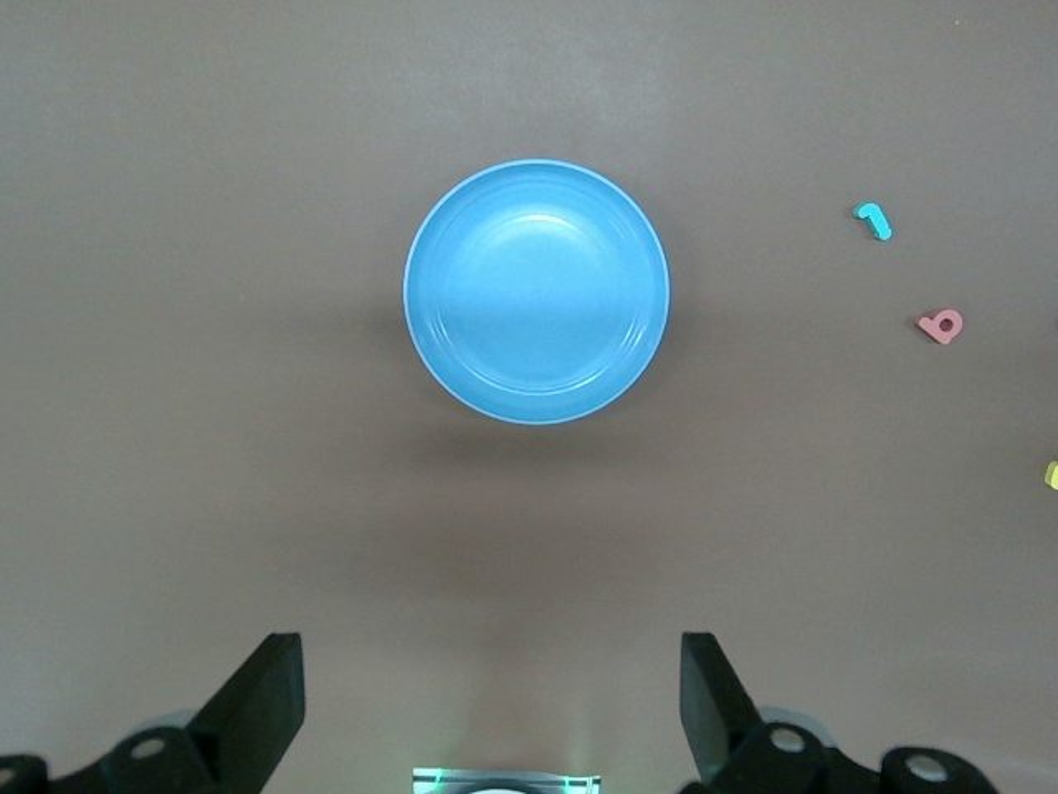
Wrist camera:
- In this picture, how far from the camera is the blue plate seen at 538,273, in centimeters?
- Roughly 49.1 centimeters from the viewpoint.
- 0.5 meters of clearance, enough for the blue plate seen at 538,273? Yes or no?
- yes
